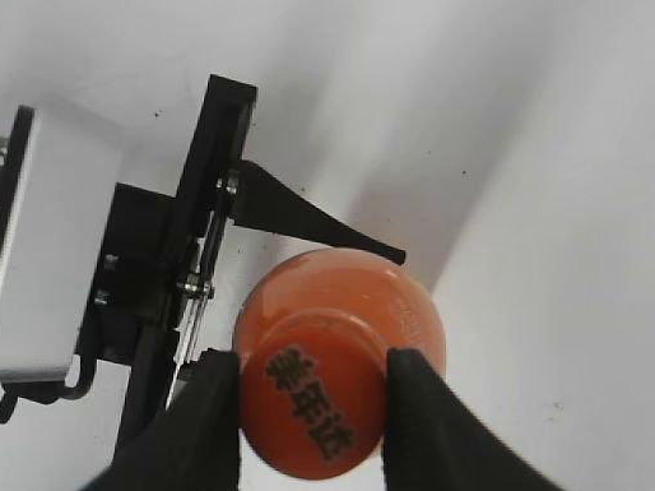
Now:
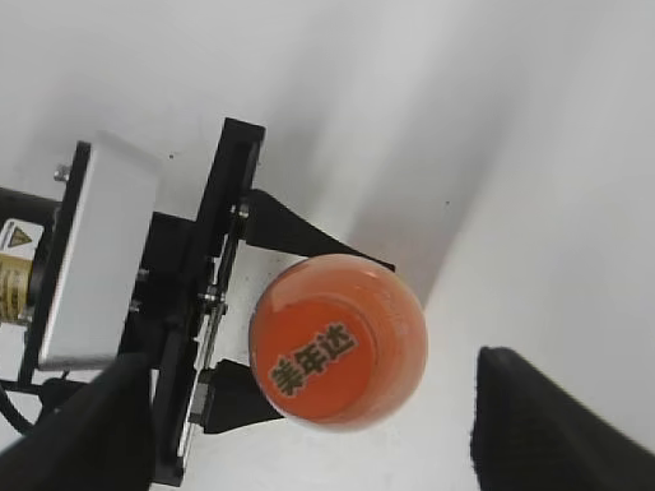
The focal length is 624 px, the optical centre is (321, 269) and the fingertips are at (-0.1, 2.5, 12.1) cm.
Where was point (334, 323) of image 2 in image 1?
[336, 351]
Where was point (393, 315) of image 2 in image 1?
[408, 333]
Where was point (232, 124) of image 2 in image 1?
[218, 83]
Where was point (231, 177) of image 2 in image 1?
[217, 147]
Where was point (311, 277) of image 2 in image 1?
[309, 280]
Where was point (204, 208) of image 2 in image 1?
[185, 182]
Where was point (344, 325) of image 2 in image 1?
[347, 355]
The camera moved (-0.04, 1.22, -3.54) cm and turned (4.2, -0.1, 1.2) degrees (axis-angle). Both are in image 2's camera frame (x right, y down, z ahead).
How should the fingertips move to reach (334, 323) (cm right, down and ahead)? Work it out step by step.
Same point in image 1: (336, 351)
Lens distortion: small
With the camera's turn undone = (336, 351) rotated by (-4.2, 0.1, -1.2) degrees = (340, 398)
Shift in y = 398 − 323 = 75 px
Pixels from centre = 398 − 269 = 129 px
Depth = (focal length × move down − pixels from centre × move ahead) ÷ shift = (624 × 1.22 − 129 × (-3.54)) ÷ 75 = (761.28 − (-456.66)) ÷ 75 = 1217.94 ÷ 75 = 16.2 cm
Right of the camera = (x − centre x) × depth ÷ focal length = (334 − 321) × 16.2 ÷ 624 = 0.3 cm
Down from the camera = (y − centre y) × depth ÷ focal length = (323 − 269) × 16.2 ÷ 624 = 1.4 cm
From the fingertips = (right, down, depth) − fingertips = (0.3, 1.4, 16.2) − (-0.1, 2.5, 12.1) = (0.4, -1.1, 4.1) cm
Between the fingers? no
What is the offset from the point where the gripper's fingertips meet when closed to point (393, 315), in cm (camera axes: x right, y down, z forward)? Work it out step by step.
Same point in image 1: (408, 333)
Lens distortion: small
With the camera's turn undone = (408, 333) rotated by (-4.2, 0.1, -1.2) degrees = (412, 378)
Shift in y = 378 − 315 = 63 px
Pixels from centre = 378 − 269 = 109 px
Depth = (focal length × move down − pixels from centre × move ahead) ÷ shift = (624 × 1.22 − 109 × (-3.54)) ÷ 63 = (761.28 − (-385.86)) ÷ 63 = 1147.14 ÷ 63 = 18.2 cm
Right of the camera = (x − centre x) × depth ÷ focal length = (393 − 321) × 18.2 ÷ 624 = 2.1 cm
Down from the camera = (y − centre y) × depth ÷ focal length = (315 − 269) × 18.2 ÷ 624 = 1.3 cm
From the fingertips = (right, down, depth) − fingertips = (2.1, 1.3, 18.2) − (-0.1, 2.5, 12.1) = (2.2, -1.2, 6.1) cm
Between the fingers? no
